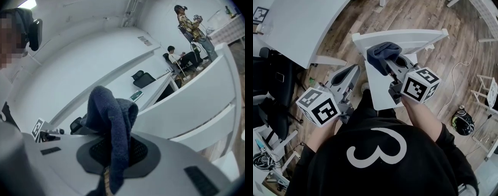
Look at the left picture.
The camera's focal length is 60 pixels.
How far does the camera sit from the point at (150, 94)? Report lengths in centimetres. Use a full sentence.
The camera is separated from the point at (150, 94) by 52.4 cm.
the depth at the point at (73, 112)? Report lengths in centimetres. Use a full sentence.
The distance between the lens and the point at (73, 112) is 114.9 cm.
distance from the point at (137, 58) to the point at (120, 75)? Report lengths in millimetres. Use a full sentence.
A string stretched from the point at (137, 58) to the point at (120, 75) would measure 808 mm.
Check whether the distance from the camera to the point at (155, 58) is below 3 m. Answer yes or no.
Yes.
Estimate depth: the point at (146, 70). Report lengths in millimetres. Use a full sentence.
The point at (146, 70) lies at roughly 1732 mm from the camera.
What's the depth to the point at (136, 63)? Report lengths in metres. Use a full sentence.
The camera is separated from the point at (136, 63) by 1.689 m.
